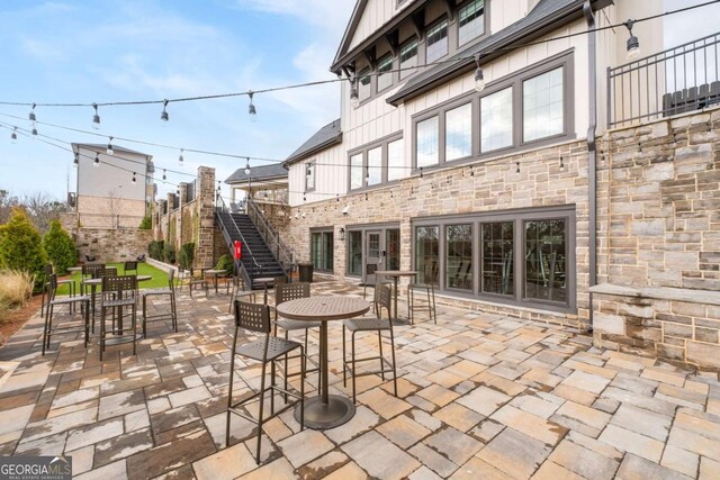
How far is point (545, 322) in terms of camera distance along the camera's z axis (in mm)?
5438

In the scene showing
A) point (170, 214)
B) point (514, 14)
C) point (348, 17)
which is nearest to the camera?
point (514, 14)

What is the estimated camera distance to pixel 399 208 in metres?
8.37

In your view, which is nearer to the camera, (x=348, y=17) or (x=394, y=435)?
(x=394, y=435)

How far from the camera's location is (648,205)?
179 inches

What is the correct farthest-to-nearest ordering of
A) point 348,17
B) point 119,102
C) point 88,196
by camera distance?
point 88,196, point 348,17, point 119,102

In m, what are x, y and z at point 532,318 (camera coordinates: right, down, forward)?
(3.24, 1.48, 5.61)

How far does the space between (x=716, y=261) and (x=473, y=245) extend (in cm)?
344

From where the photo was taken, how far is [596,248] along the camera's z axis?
4.89 meters

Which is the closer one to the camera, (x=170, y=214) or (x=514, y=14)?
(x=514, y=14)

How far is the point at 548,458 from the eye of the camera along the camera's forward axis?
6.80 ft

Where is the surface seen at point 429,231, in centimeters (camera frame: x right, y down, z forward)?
(174, -23, 750)

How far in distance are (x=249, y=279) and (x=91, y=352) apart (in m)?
5.58

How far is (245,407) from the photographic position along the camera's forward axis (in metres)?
2.75

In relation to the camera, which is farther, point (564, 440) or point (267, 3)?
point (267, 3)

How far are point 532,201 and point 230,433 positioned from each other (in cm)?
579

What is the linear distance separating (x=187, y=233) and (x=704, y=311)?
48.6ft

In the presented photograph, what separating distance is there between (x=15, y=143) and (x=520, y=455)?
1111 cm

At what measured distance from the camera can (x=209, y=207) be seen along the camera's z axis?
1169cm

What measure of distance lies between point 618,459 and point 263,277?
371 inches

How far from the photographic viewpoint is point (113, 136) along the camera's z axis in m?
6.97

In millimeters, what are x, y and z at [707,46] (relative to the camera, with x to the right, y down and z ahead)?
(5059, -2821, 4359)

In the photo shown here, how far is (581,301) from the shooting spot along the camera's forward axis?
5012 mm
